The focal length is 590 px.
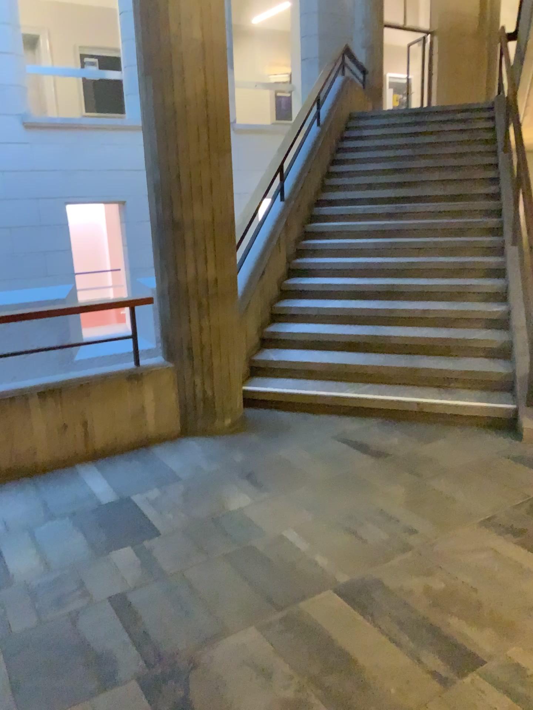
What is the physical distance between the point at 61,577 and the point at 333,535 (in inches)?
47.2

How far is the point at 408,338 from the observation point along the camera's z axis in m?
4.63

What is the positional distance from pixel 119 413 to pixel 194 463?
1.95ft

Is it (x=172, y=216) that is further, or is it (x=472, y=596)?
(x=172, y=216)

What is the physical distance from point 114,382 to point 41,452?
1.90 feet

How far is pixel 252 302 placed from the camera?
15.6ft

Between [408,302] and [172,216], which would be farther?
[408,302]

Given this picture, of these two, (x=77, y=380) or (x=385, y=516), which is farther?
(x=77, y=380)

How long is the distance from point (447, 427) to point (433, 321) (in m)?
1.10

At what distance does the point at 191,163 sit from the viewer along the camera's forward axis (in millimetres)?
3479

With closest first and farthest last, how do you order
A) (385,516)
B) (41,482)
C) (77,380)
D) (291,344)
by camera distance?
(385,516)
(41,482)
(77,380)
(291,344)

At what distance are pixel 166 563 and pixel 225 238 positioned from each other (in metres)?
2.02

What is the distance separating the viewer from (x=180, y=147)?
11.4ft

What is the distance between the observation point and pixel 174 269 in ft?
12.0

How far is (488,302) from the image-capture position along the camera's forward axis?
4719 millimetres

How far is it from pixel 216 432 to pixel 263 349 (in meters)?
1.11

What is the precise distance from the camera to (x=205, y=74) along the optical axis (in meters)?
3.38

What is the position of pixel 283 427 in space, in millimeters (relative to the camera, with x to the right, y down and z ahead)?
(123, 553, 4078)

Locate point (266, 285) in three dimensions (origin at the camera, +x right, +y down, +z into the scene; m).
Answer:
(0.01, -0.52, 4.97)

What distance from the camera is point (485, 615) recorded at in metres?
2.17

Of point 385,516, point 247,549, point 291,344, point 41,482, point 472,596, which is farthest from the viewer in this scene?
point 291,344

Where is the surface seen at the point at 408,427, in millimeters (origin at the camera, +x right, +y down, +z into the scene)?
(961, 539, 3975)

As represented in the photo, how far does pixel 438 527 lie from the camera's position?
2762mm
